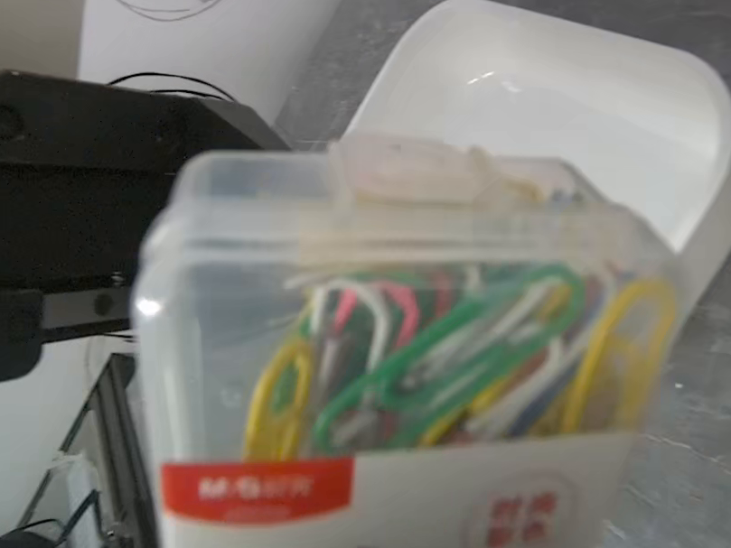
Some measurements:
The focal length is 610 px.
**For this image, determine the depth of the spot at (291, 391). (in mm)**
52 millimetres.

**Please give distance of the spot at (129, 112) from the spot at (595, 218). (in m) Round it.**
0.13 metres.

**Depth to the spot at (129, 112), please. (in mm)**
153 millimetres.

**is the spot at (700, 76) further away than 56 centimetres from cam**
Nope.

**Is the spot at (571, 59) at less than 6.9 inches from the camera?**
Nope.

